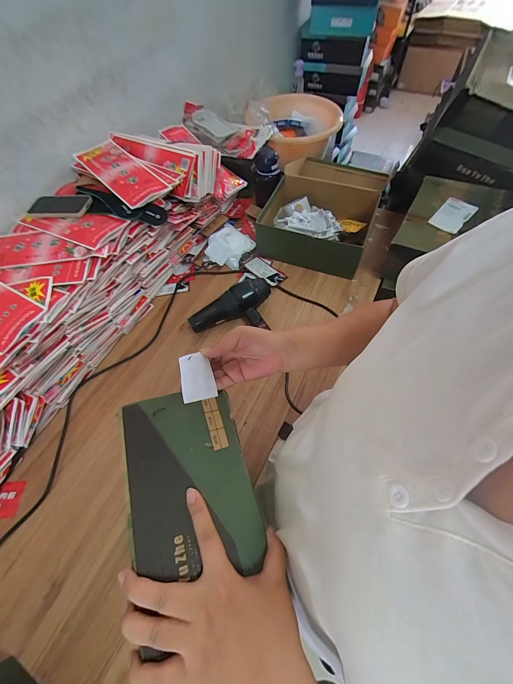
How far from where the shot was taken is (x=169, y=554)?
25.6cm

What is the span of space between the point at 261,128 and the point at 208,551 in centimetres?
127.8

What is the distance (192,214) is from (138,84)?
48.6 cm

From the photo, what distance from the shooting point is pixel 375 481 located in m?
0.18

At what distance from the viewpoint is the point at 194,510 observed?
0.891 ft

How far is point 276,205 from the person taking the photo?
100.5 centimetres

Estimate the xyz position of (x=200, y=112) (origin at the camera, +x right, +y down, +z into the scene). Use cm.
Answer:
(-21.4, -87.1, 102.8)

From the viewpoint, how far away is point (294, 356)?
368 mm

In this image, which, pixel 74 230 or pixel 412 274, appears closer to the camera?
pixel 412 274

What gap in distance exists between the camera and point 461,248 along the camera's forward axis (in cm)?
22.1

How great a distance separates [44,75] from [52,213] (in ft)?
1.02

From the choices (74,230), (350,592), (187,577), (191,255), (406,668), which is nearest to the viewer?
(406,668)

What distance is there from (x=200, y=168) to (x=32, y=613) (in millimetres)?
1076

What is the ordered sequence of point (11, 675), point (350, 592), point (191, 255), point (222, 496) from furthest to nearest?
point (191, 255) > point (11, 675) > point (222, 496) > point (350, 592)

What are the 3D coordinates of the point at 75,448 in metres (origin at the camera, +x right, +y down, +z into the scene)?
(-0.424, 0.250, 0.633)

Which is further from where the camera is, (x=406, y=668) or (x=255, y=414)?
(x=255, y=414)

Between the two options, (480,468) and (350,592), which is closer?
(480,468)

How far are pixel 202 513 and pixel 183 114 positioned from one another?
133.9 cm

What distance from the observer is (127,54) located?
2.584 feet

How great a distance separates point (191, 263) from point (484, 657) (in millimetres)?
908

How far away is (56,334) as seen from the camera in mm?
603

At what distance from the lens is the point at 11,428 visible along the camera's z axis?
588mm

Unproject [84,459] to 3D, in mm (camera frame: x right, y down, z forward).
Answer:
(-393, 269, 618)
